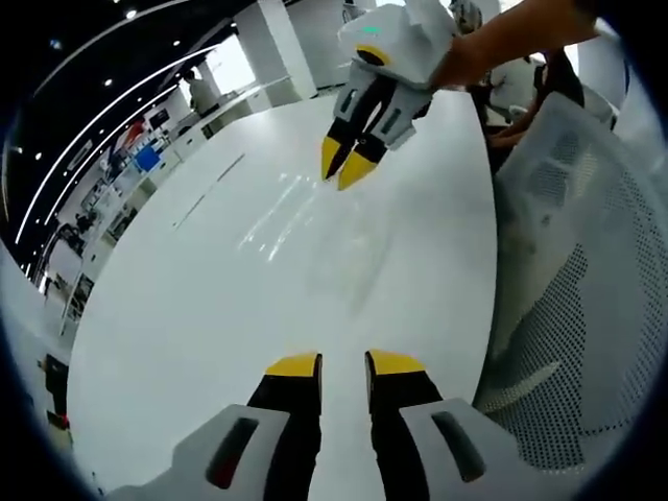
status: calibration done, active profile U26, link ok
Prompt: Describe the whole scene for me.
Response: A gripper with yellow-tipped black jaws is over a shiny white table, and a hand at the top holds a second, similar gripper. A pale mesh-like panel or basket is on the right, with people nearby. Behind the table is a room with a dark ceiling, strip lights and white counters.

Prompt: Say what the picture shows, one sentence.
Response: A wide fisheye view of a mostly bare white table, with yellow-tipped jaws at the bottom and a similar hand-held gripper at the top.

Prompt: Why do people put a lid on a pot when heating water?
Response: It traps heat and steam, so the water boils sooner.

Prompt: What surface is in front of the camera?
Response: A shiny white tabletop

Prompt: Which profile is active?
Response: The active profile is U26.

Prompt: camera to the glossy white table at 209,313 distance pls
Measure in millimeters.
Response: That's 241 mm.

